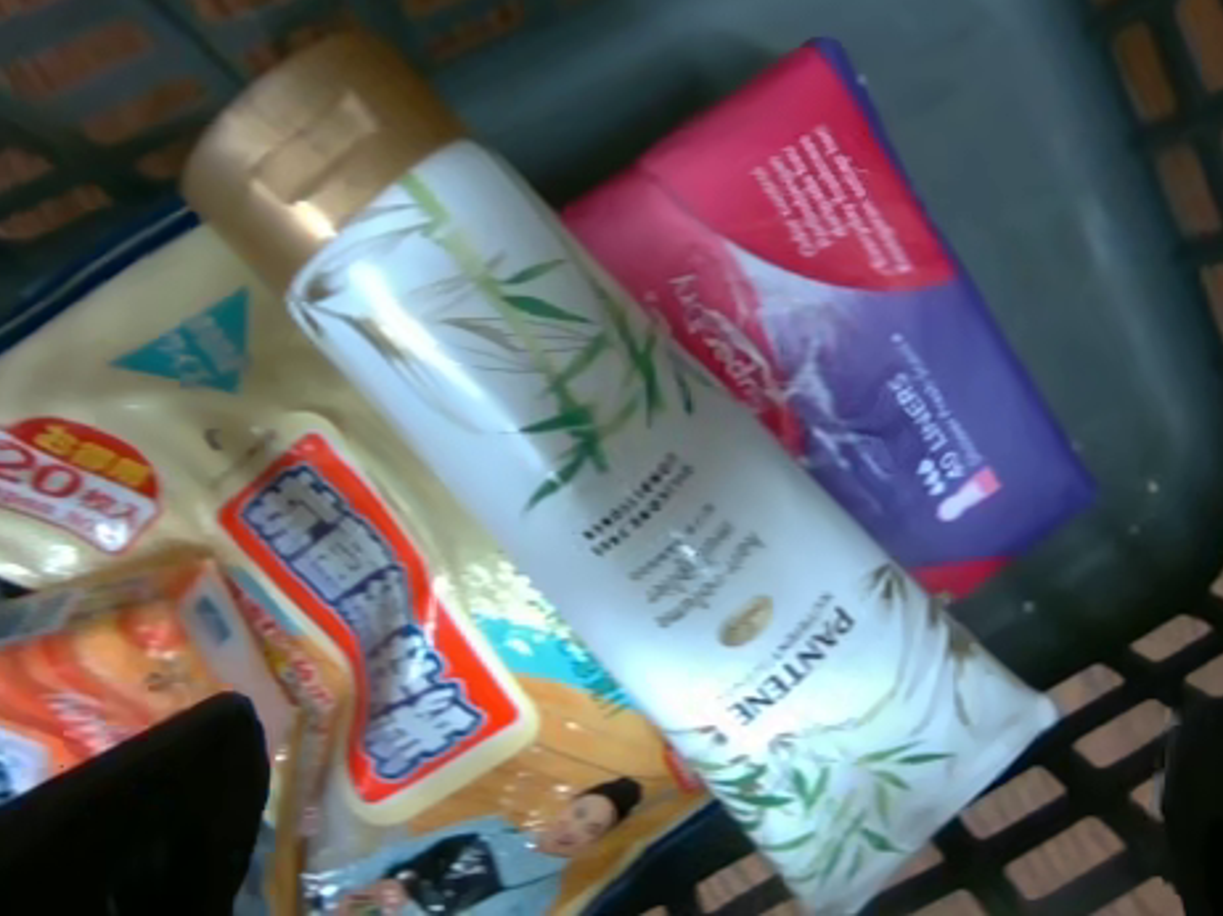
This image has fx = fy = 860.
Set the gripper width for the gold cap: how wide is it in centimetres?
2.6cm
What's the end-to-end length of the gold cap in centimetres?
4.4cm
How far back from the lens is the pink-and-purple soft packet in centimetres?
19.6cm
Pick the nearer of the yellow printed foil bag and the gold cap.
The gold cap
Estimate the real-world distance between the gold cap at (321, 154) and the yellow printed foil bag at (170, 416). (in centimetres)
8.6cm
